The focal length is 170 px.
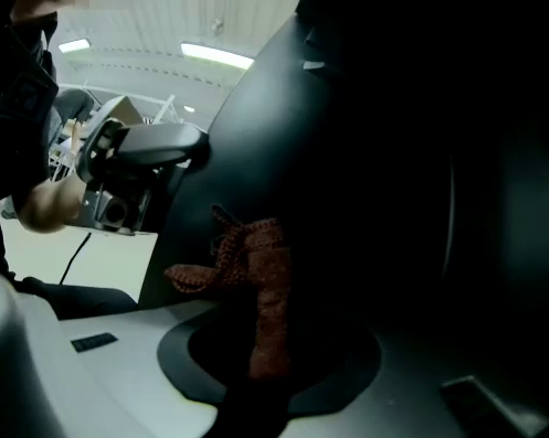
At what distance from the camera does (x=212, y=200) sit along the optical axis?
121mm

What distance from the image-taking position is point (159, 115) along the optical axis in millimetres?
1673

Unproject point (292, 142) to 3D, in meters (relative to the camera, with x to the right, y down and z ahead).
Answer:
(0.015, -0.065, 0.133)

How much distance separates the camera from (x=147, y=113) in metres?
1.920

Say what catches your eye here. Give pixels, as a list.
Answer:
- reddish-brown cloth [254,265]

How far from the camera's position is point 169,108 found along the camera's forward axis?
187.4cm

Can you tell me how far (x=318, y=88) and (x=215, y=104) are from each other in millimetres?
3486

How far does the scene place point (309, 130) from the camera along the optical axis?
0.136 meters

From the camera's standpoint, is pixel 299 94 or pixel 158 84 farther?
pixel 158 84

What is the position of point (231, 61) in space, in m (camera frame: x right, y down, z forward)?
(-0.519, -1.911, 1.497)

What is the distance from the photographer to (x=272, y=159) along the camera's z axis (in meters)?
0.129

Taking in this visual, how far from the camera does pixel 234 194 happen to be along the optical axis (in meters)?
0.123

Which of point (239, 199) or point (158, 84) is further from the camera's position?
point (158, 84)

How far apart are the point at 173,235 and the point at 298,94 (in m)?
0.172

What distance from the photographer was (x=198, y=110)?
2.838m

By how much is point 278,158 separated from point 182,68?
3.579 metres

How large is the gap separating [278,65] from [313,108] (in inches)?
2.83

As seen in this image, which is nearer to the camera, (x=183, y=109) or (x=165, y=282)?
(x=165, y=282)
